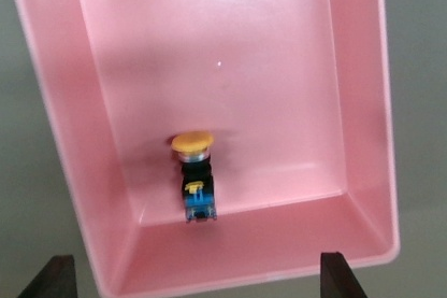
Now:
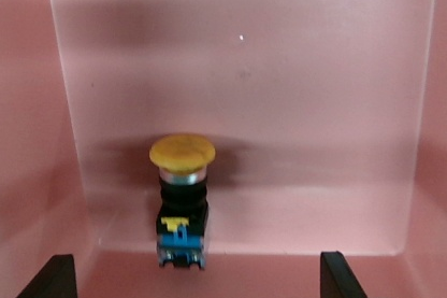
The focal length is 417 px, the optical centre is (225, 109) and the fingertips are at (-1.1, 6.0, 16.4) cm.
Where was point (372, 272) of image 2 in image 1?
[329, 209]
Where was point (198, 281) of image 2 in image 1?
[214, 229]
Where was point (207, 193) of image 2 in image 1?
[211, 169]
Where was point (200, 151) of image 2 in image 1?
[204, 137]
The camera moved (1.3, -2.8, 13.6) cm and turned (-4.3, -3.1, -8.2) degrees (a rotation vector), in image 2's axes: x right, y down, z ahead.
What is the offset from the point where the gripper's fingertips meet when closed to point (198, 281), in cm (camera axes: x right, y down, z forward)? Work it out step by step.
Same point in image 1: (214, 229)
Lens distortion: small
With the camera's turn undone = (214, 229) rotated by (4.3, 3.1, 8.2) degrees = (222, 195)
Shift in y = 195 - 281 = -86 px
Pixels from centre = 195 - 109 = 86 px
Depth = (focal length * move down - pixels from centre * move ahead) / shift = (417 * (-2.8) - 86 * 13.6) / (-86) = (-1167.6 - 1169.6) / (-86) = -2337.2 / (-86) = 27.2 cm
Right of the camera = (x - centre x) * depth / focal length = (198 - 225) * 27.2 / 417 = -1.8 cm
Down from the camera = (y - centre y) * depth / focal length = (281 - 109) * 27.2 / 417 = 11.2 cm
From the fingertips = (right, down, depth) - fingertips = (-1.8, 11.2, 27.2) - (-1.1, 6.0, 16.4) = (-0.7, 5.2, 10.8) cm
Between the fingers? no
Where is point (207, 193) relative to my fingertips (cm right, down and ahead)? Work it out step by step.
Same point in image 1: (211, 169)
Lens distortion: small
With the camera's turn undone = (211, 169) rotated by (4.3, 3.1, 8.2) degrees = (227, 136)
Shift in y = 136 - 193 = -57 px
Pixels from centre = 136 - 109 = 27 px
Depth = (focal length * move down - pixels from centre * move ahead) / shift = (417 * (-2.8) - 27 * 13.6) / (-57) = (-1167.6 - 367.2) / (-57) = -1534.8 / (-57) = 26.9 cm
Right of the camera = (x - centre x) * depth / focal length = (207 - 225) * 26.9 / 417 = -1.2 cm
Down from the camera = (y - centre y) * depth / focal length = (193 - 109) * 26.9 / 417 = 5.4 cm
From the fingertips = (right, down, depth) - fingertips = (-1.2, 5.4, 26.9) - (-1.1, 6.0, 16.4) = (-0.1, -0.6, 10.5) cm
Between the fingers? no
